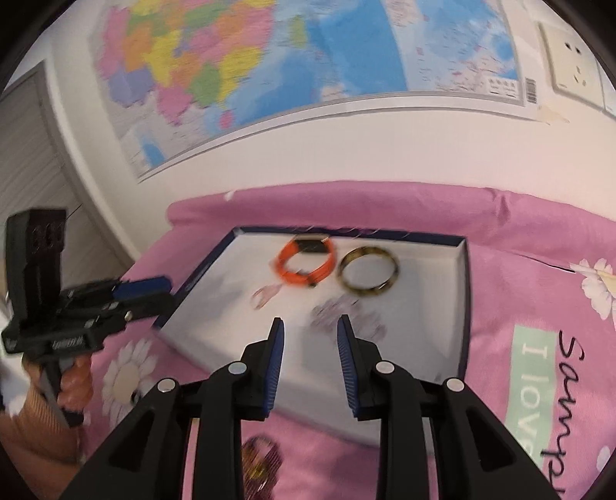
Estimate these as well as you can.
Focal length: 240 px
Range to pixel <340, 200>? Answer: Close to 31 cm.
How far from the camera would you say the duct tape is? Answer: This photo doesn't show any duct tape.
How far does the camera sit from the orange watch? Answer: It's 27 cm away.
